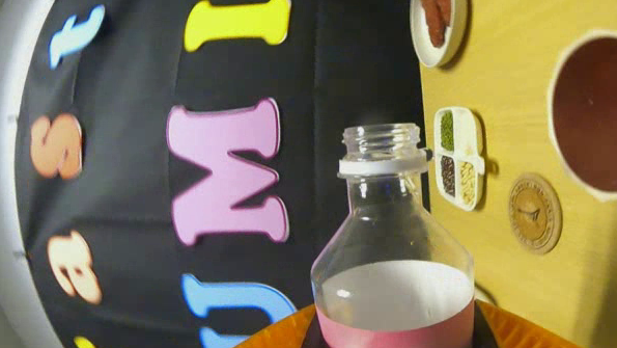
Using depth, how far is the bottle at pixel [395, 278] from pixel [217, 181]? 701 mm.
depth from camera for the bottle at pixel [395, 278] 100 mm.
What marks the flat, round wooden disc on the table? Dark printed markings around its rim and centre
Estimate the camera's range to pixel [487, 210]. 412 mm.
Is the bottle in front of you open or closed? It is open, with no cap on its threaded neck.
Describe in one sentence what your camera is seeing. A clear bottle with pink contents is held close to the camera, in front of a light wooden table with small dishes and a black backdrop decorated with colourful letters.
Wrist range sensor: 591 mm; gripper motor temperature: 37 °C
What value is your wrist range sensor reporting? 591 mm
